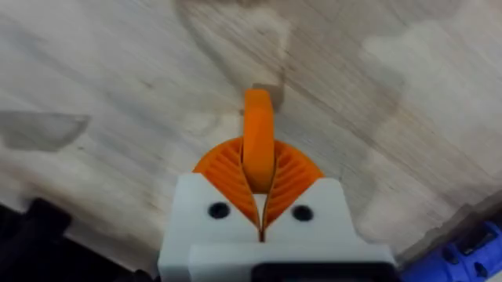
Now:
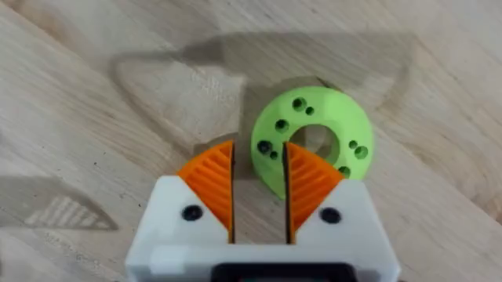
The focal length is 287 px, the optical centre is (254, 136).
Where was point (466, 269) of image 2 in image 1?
[430, 63]
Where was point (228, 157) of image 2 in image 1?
moved
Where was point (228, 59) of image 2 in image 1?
out of view
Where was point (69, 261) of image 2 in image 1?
[33, 43]
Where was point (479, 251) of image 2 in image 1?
[446, 42]
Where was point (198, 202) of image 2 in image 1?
moved
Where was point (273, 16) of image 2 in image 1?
out of view
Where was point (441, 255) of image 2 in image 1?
[402, 46]
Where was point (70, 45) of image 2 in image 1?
out of view
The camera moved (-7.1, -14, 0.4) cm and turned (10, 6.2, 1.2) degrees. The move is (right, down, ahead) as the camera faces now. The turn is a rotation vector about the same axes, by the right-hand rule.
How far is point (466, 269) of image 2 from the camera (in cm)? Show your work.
Match in image 1: (430, 63)
Lens distortion: small
With the camera's turn undone = (430, 63) rotated by (-10, -6.2, -1.2) degrees = (385, 114)
Disparity in y = 114 - 269 = -155 px
Pixels from centre = 114 - 136 = -22 px
Depth = (focal length * move down - pixels from centre * move ahead) / disparity = (287 * (-14) - (-22) * 0.4) / (-155) = (-4018 - (-8.8)) / (-155) = -4009.2 / (-155) = 25.9 cm
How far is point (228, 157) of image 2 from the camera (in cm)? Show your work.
Match in image 1: it moved, so can't triangulate
Depth by eye ~ 18.2 cm
